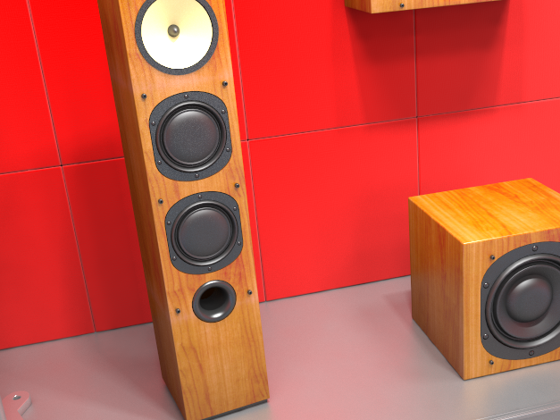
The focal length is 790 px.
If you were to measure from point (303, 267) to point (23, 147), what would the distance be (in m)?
0.85

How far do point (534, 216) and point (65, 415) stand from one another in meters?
1.22

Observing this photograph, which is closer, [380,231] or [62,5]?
[62,5]

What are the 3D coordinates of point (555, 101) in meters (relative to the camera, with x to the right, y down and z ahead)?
(0.84, -0.33, 2.37)

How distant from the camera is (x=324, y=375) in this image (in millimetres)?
1960

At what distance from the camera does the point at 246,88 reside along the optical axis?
2166 mm

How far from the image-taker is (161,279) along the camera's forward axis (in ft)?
5.60

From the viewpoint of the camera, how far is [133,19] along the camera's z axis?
151 cm

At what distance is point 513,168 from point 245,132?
2.77 ft

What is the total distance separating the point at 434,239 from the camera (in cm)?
193

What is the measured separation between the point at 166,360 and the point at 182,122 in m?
0.61

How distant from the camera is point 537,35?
7.53ft

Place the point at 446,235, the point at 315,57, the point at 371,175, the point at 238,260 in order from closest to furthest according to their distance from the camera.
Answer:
the point at 238,260
the point at 446,235
the point at 315,57
the point at 371,175

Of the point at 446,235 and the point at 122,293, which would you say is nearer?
the point at 446,235

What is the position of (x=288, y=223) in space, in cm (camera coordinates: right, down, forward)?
(2, 4, 232)

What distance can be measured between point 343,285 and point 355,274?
0.05 metres

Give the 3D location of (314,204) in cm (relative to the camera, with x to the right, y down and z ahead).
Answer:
(10, -2, 231)

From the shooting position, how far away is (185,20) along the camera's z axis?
1564 mm

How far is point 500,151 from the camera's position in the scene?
7.83ft

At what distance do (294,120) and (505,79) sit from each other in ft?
2.12

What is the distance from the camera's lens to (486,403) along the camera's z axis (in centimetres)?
178

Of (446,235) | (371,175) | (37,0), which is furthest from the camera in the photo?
(371,175)
